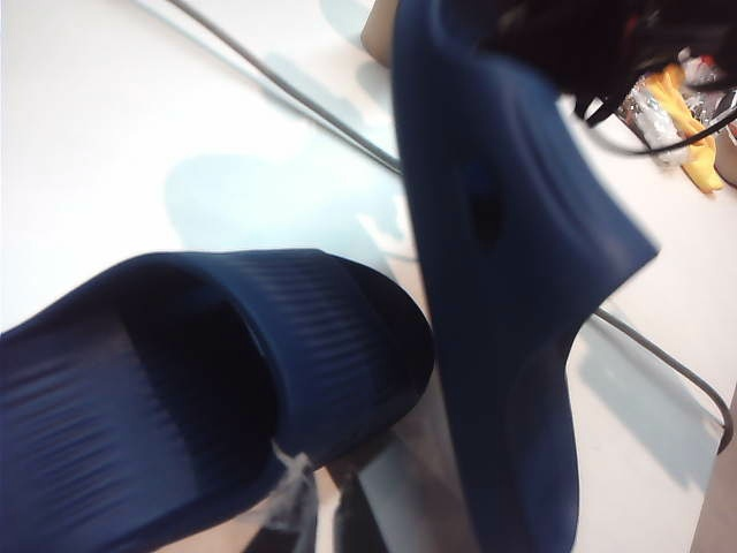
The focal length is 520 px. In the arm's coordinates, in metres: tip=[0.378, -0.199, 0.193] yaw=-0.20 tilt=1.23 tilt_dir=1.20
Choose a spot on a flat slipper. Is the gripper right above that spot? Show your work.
Flat slipper: at (174, 380)
Spot straight below the gripper: below the picture
Offset right in the picture ≈ -0.024 m
Offset up in the picture ≈ 0.075 m
Picture right, in the arm's axes = (cos(yaw), sin(yaw)) = (cos(-0.20), sin(-0.20)) = (0.980, -0.199)
Picture up, in the arm's axes = (-sin(yaw), cos(yaw)) = (0.199, 0.980)
Move = offset right × picture right + offset up × picture up = -0.024 × (0.980, -0.199) + 0.075 × (0.199, 0.980) = (-0.009, 0.078) m
Target = tip + move = (0.378, -0.199) + (-0.009, 0.078) = (0.369, -0.121) m
Length of the move = √((-0.009)² + 0.078²) = 0.079 m
Lined up (within 0.02 m)? 0.079 ≥ 0.02, so no
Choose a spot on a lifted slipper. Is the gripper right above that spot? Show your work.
Lifted slipper: at (494, 266)
Spot straight below the gripper: below the picture
Offset right in the picture ≈ 0.067 m
Offset up in the picture ≈ 0.096 m
Picture right, in the arm's axes = (cos(yaw), sin(yaw)) = (cos(-0.20), sin(-0.20)) = (0.980, -0.199)
Picture up, in the arm's axes = (-sin(yaw), cos(yaw)) = (0.199, 0.980)
Move = offset right × picture right + offset up × picture up = 0.067 × (0.980, -0.199) + 0.096 × (0.199, 0.980) = (0.085, 0.081) m
Target = tip + move = (0.378, -0.199) + (0.085, 0.081) = (0.463, -0.118) m
Length of the move = √(0.085² + 0.081²) = 0.117 m
Lined up (within 0.02 m)? 0.117 ≥ 0.02, so no
